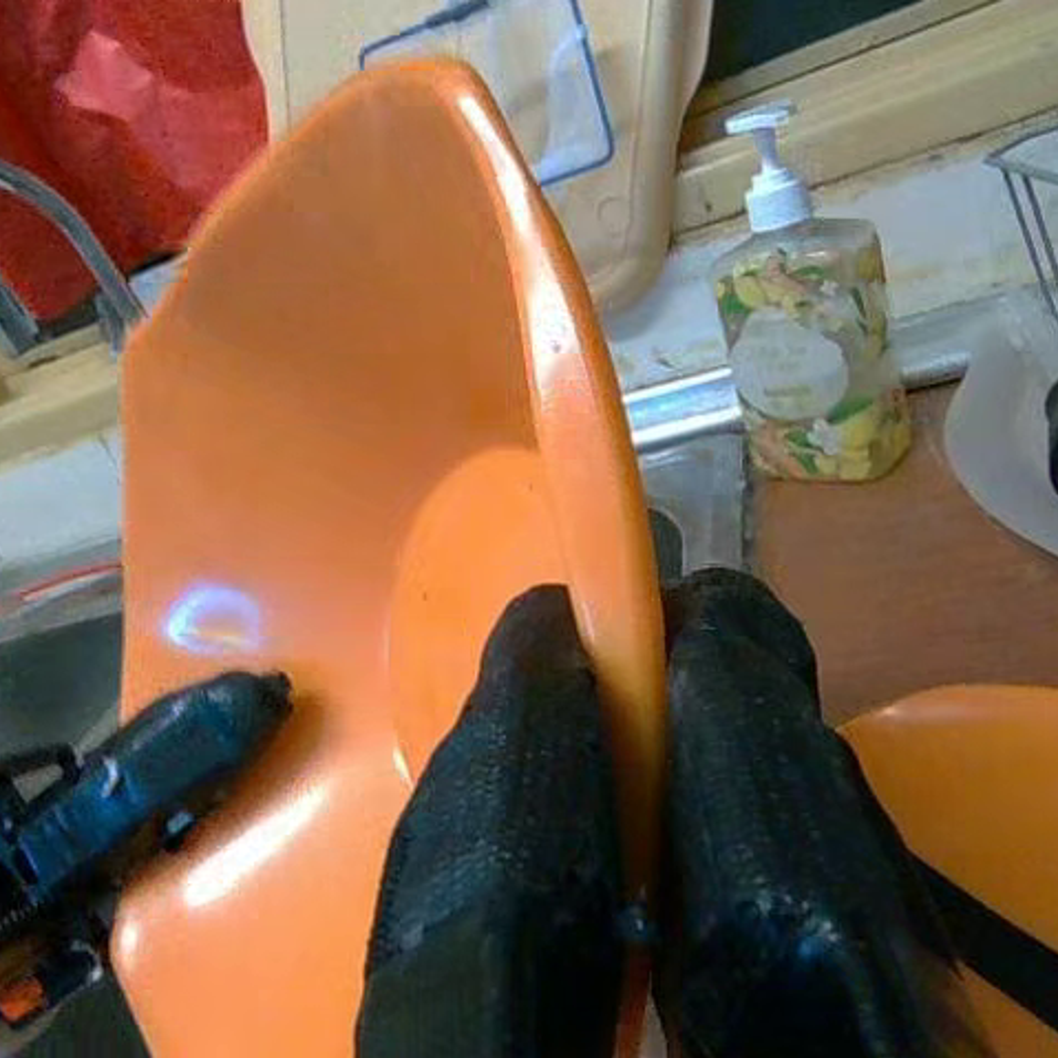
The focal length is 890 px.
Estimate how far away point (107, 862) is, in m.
0.215
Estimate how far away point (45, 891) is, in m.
0.211
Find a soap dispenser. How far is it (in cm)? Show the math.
Pixel: (807, 365)
Edges: (771, 108), (832, 481)
Size in the image = √((832 − 771)² + (481 − 108)²) = 378 px
True size ≈ 18.1 cm
Depth = focal length × true size / size in the image = 890 × 18.1 / 378 = 42.6 cm
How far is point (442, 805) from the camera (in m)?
0.064
